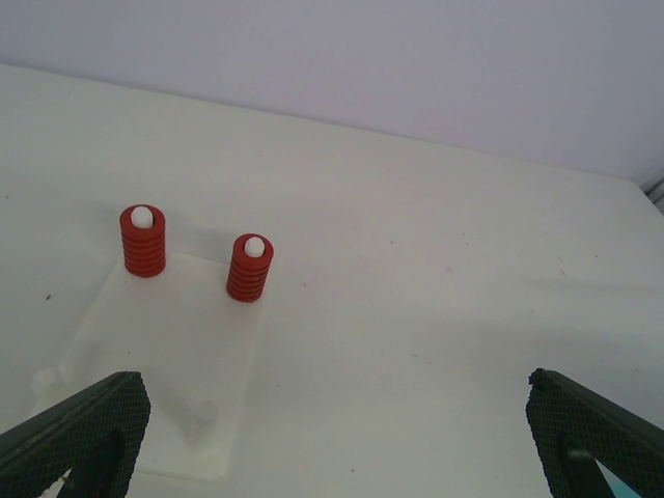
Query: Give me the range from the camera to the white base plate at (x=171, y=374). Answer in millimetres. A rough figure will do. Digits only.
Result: 278
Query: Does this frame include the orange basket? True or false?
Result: false
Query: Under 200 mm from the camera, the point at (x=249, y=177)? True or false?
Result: false
